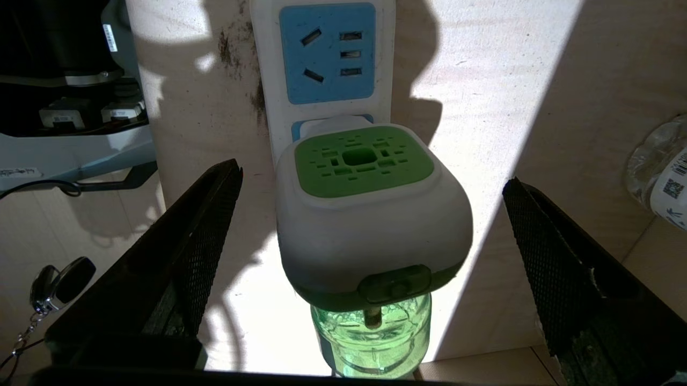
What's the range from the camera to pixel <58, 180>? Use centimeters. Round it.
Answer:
About 62 cm.
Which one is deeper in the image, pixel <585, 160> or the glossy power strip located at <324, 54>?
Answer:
Pixel <585, 160>.
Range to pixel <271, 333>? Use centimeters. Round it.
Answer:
About 25 cm.
